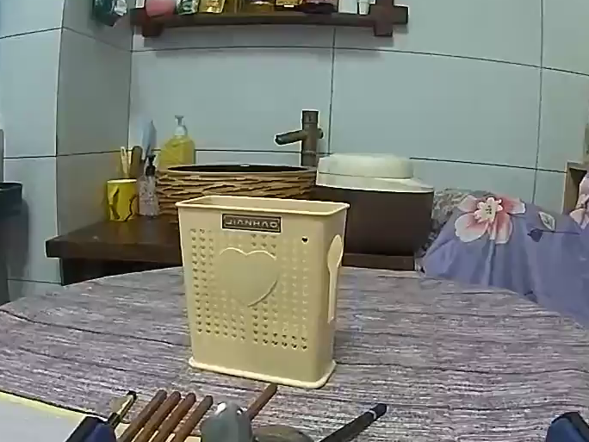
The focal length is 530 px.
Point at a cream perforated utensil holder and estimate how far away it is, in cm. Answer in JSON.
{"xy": [260, 261], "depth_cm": 44.1}
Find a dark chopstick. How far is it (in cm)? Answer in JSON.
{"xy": [375, 413], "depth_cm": 40.5}
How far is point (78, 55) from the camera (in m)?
1.112
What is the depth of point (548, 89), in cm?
138.2
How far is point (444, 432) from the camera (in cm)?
39.1
